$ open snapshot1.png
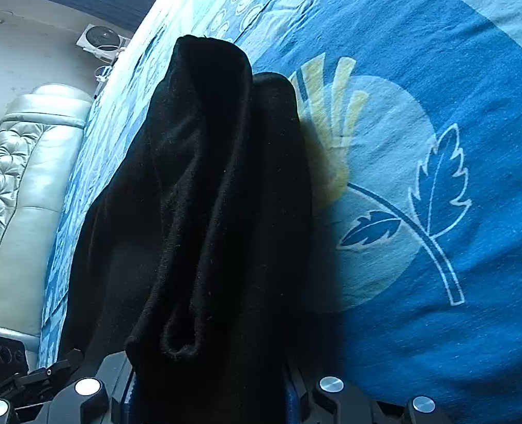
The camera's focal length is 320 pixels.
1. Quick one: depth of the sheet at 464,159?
about 8.5 cm
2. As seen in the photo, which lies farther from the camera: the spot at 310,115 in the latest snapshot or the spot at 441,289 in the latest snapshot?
the spot at 310,115 in the latest snapshot
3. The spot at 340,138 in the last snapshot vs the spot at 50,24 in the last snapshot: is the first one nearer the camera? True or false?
true
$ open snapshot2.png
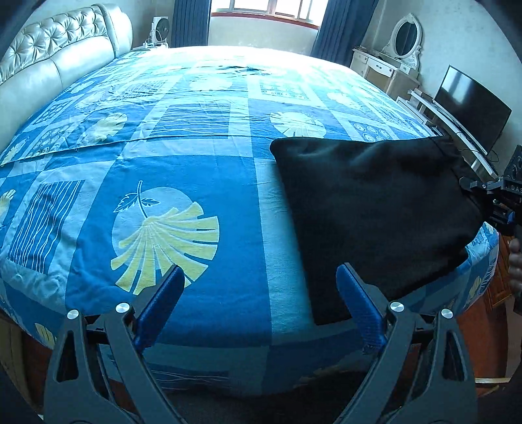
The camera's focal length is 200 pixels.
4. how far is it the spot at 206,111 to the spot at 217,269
about 33.0 cm
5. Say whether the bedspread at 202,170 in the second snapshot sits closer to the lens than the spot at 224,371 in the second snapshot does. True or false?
false
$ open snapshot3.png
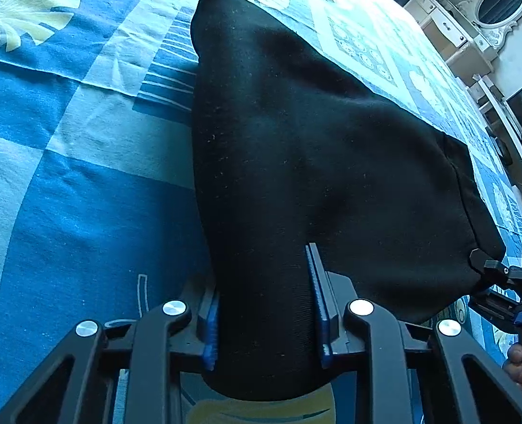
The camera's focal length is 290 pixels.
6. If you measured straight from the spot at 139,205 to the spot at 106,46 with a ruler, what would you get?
about 12.9 cm
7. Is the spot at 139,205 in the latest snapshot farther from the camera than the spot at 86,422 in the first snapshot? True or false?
true
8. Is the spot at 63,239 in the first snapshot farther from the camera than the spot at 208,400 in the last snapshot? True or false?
true
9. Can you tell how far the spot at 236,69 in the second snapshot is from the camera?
about 61.5 cm
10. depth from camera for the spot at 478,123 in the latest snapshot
about 78.1 cm
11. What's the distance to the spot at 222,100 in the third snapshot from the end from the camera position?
about 12.7 cm
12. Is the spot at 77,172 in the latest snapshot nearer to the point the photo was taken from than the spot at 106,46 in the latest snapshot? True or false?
true
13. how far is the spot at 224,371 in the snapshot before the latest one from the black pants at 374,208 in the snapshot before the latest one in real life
about 24.9 cm
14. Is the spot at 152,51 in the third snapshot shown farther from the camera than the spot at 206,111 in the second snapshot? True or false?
false
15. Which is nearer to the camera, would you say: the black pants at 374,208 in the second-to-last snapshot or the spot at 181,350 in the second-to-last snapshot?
the spot at 181,350 in the second-to-last snapshot
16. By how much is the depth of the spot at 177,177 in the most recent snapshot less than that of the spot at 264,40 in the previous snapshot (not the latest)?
198.2 cm
